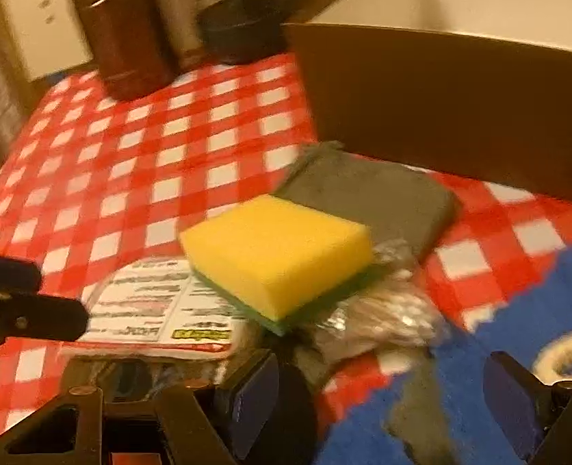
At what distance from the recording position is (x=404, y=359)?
0.28 meters

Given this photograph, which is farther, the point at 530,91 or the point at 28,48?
the point at 28,48

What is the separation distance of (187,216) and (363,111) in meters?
0.17

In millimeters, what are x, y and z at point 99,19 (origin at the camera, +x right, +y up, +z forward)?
(-232, 249, 547)

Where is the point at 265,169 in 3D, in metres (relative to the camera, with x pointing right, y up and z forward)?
(-0.019, 0.055, 0.446)

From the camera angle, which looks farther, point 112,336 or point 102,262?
point 102,262

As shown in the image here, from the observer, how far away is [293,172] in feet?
1.33

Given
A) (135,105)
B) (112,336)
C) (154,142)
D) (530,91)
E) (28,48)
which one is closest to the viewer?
(530,91)

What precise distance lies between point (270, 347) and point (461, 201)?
0.570 ft

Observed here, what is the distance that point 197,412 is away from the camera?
8.5 centimetres

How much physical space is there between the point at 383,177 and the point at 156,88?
370mm

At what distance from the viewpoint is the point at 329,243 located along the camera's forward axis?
10.51 inches

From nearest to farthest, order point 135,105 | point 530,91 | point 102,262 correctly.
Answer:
point 530,91
point 102,262
point 135,105

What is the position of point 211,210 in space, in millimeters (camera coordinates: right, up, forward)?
(-63, 18, 427)

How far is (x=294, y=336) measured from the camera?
0.30 metres

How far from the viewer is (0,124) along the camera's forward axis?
5.505ft

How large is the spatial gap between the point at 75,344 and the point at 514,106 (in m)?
0.33

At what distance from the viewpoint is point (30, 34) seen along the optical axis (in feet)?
4.36

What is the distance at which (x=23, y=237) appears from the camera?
0.47 metres

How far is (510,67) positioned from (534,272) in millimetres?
130

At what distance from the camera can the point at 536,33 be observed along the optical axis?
47.2 cm

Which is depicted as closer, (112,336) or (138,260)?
(112,336)

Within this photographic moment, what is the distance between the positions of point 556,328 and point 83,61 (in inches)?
58.34
